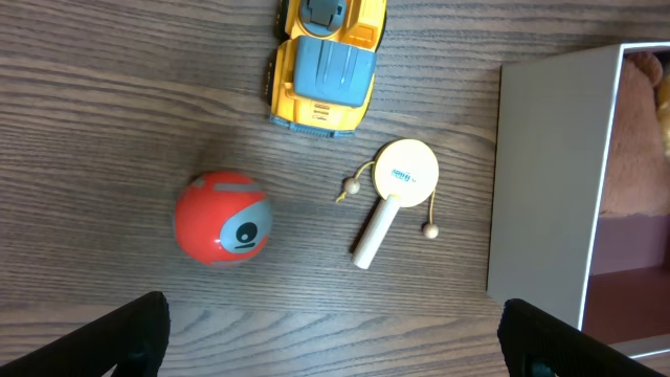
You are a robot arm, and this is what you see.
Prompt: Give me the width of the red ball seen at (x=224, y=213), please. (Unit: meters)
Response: about 0.053 meters

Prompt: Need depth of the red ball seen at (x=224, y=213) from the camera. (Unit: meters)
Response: about 0.185 meters

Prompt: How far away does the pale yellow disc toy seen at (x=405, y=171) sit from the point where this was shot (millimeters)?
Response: about 248 millimeters

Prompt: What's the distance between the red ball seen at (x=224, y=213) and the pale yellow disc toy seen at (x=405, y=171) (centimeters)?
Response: about 13.0 centimeters

